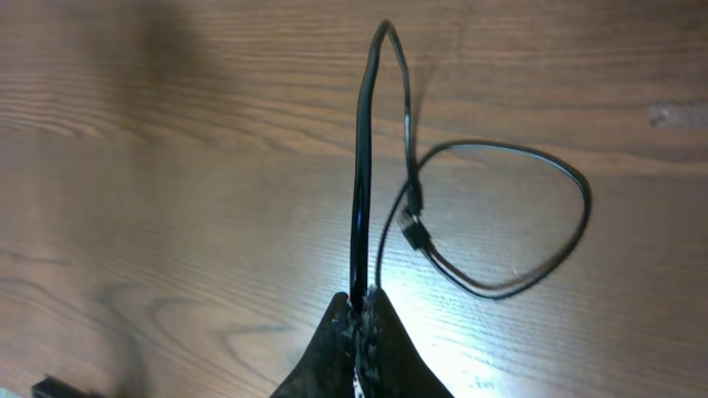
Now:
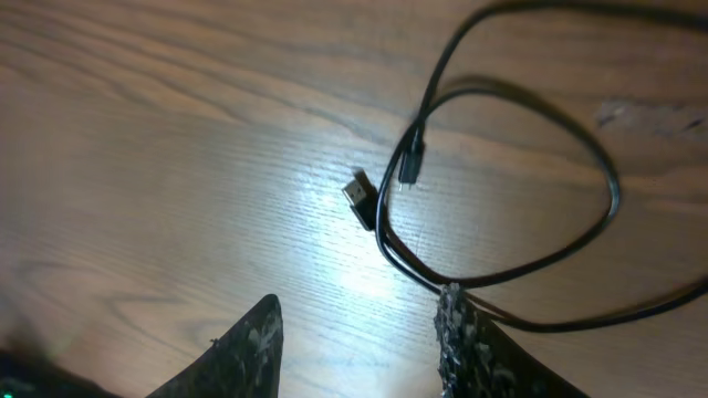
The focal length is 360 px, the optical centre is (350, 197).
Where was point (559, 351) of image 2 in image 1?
[672, 351]
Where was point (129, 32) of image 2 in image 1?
[285, 102]
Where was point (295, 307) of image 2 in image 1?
hidden
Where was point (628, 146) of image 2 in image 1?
[681, 138]
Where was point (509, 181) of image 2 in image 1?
[584, 179]
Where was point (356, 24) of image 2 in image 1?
[450, 78]
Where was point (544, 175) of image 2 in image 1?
[613, 170]
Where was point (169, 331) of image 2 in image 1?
[273, 363]
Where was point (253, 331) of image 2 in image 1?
on the gripper
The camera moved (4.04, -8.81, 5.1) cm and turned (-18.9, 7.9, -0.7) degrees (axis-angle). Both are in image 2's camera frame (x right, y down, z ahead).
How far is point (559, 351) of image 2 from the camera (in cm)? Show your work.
Same point in image 1: (672, 351)
Lens distortion: small
With the camera's turn undone = (672, 351) rotated by (18.9, -7.9, 0.7) degrees = (572, 219)
Parallax in y = 219 - 351 = -132 px
Pixels from centre = 219 - 197 = 22 px
Depth = (focal length · move down - pixels from centre · move ahead) / parallax = (360 · (-8.81) - 22 · 5.1) / (-132) = (-3171.6 - 112.2) / (-132) = -3283.8 / (-132) = 24.9 cm
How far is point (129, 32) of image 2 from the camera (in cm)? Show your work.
Same point in image 1: (285, 102)
Lens distortion: small
With the camera's turn undone = (285, 102) rotated by (18.9, -7.9, 0.7) degrees = (218, -52)
Parallax in x = 218 - 129 = 89 px
Pixels from centre = 218 - 350 = -132 px
Depth = (focal length · move right - pixels from centre · move ahead) / parallax = (360 · 4.04 - (-132) · 5.1) / 89 = (1454.4 - (-673.2)) / 89 = 2127.6 / 89 = 23.9 cm
